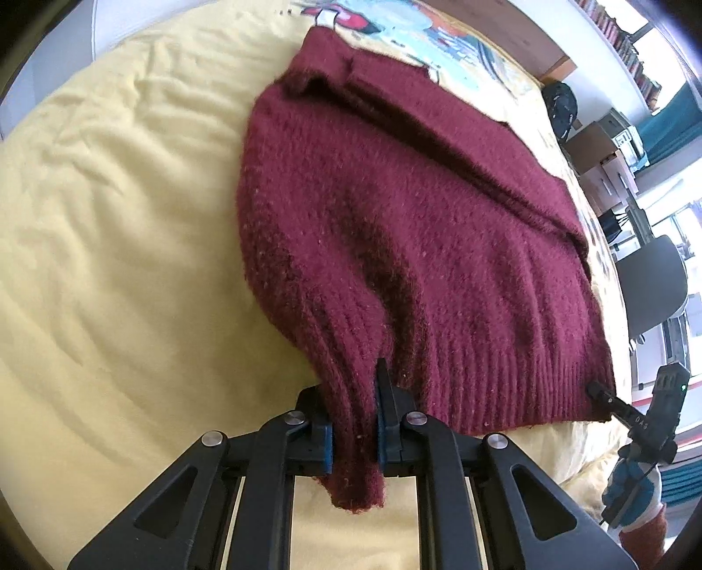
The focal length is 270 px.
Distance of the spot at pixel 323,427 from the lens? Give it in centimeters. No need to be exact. Approximately 8cm
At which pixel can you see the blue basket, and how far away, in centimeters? No blue basket in view, so I can't say.
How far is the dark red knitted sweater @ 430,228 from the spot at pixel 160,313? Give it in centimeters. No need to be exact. Approximately 18cm
